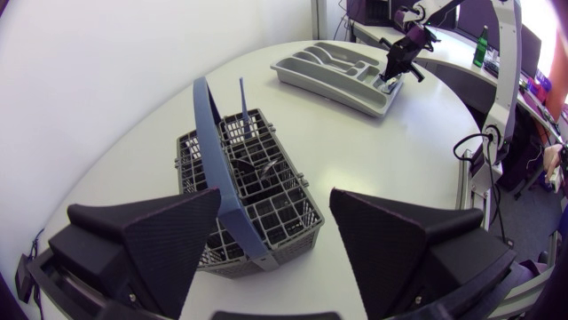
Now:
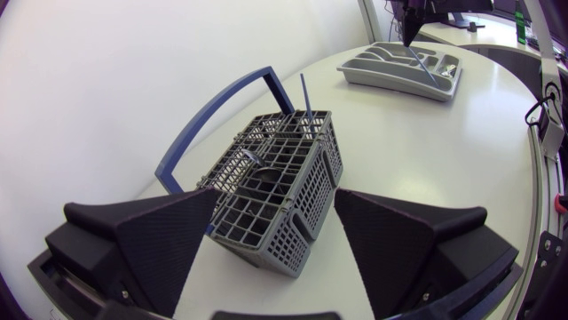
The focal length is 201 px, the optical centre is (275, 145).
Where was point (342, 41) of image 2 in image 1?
[284, 31]
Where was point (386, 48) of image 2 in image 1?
[327, 49]
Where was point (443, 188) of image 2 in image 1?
hidden
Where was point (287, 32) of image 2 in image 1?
[228, 18]
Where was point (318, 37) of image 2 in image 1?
[260, 26]
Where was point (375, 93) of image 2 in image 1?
[306, 98]
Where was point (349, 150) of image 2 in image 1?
hidden
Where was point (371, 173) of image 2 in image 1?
hidden
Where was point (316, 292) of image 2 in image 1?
[238, 297]
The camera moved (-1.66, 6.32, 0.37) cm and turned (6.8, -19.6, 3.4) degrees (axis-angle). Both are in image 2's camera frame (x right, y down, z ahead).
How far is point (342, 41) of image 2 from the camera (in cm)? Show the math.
In image 1: (284, 31)
Lens distortion: too large to triangulate
Depth by eye: about 100.3 cm
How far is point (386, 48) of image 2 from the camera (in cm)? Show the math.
In image 1: (327, 49)
Lens distortion: too large to triangulate
Depth by eye: about 62.2 cm
